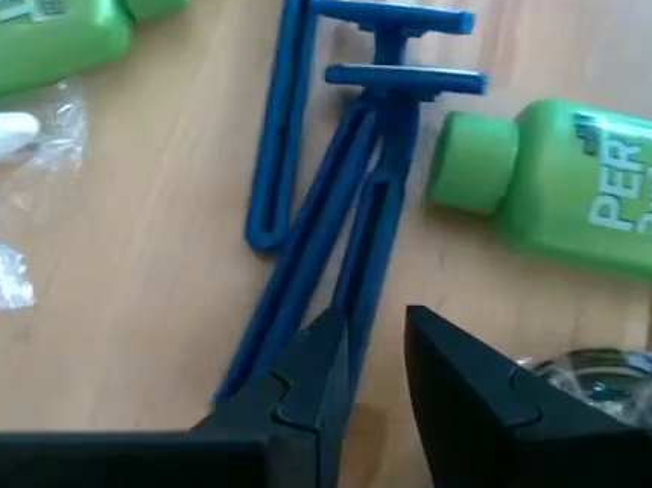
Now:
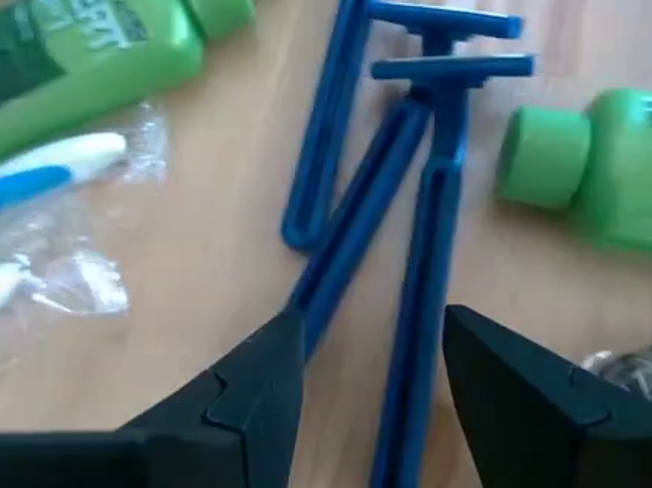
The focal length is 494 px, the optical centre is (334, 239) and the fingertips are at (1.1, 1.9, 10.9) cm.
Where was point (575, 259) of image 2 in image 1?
[500, 264]
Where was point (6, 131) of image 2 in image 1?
out of view
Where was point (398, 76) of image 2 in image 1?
[352, 82]
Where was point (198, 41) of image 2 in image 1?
[124, 22]
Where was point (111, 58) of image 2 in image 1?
[22, 32]
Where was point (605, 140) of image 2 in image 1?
[532, 150]
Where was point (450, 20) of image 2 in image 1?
[402, 17]
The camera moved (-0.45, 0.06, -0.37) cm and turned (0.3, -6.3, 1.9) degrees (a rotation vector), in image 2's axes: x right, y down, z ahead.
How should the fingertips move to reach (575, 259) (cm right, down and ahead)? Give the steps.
Match in image 1: (500, 264)
Lens distortion: small, but there's too little parallax to triangulate reliably
Depth by eye ≈ 11.9 cm
Right of the camera = (x - centre x) · depth / focal length = (575 - 334) · 11.9 / 494 = 5.8 cm
Down from the camera = (y - centre y) · depth / focal length = (259 - 239) · 11.9 / 494 = 0.5 cm
Offset = (right, down, depth) - fingertips = (5.8, 0.5, 11.9) - (1.1, 1.9, 10.9) = (4.7, -1.4, 1.0) cm
If I closed now, would that point be between the fingertips? maybe
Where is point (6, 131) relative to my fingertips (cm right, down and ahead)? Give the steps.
Match in image 1: out of view, so can't triangulate
Depth by eye ≈ 12.5 cm
Right of the camera = (x - centre x) · depth / focal length = (6 - 334) · 12.5 / 494 = -8.3 cm
Down from the camera = (y - centre y) · depth / focal length = (131 - 239) · 12.5 / 494 = -2.7 cm
Offset = (right, down, depth) - fingertips = (-8.3, -2.7, 12.5) - (1.1, 1.9, 10.9) = (-9.4, -4.6, 1.6) cm
If I closed now, would that point be between the fingertips? no
